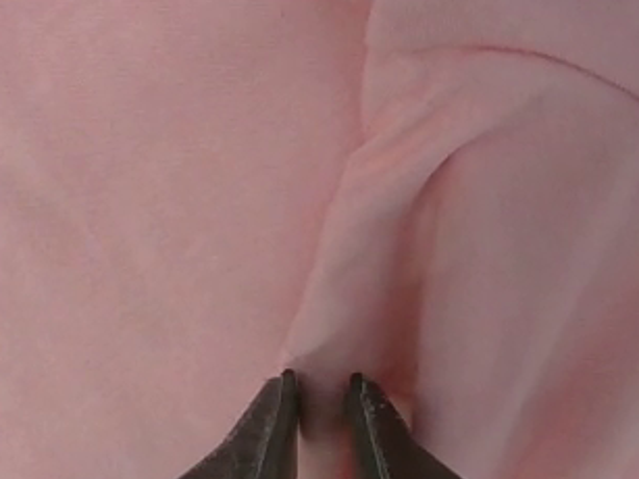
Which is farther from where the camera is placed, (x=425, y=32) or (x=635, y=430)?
(x=635, y=430)

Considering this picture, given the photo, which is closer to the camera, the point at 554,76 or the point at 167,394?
the point at 554,76

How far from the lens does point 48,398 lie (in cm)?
15.8

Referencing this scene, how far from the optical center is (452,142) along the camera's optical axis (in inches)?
5.42

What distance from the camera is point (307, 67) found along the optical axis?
0.136 m

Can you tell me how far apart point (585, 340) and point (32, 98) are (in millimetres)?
109

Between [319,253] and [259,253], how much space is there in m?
0.011

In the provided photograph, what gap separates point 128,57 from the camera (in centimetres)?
13.5

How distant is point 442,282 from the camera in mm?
148

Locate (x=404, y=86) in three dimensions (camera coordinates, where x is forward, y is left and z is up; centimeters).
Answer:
(13.7, -1.4, 2.5)

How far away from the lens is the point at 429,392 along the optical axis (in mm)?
155

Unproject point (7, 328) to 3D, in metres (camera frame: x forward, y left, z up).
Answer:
(0.152, 0.058, -0.017)

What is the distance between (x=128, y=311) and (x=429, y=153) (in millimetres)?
62

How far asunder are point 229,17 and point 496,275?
64 millimetres

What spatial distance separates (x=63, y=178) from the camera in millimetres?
142

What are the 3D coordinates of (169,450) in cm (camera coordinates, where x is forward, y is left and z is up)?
(16.4, 3.0, -4.3)

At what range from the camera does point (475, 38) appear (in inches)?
5.33

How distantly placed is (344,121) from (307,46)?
1.4 cm

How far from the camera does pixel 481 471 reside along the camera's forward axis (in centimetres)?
16.2

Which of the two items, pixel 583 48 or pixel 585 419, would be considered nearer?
pixel 583 48
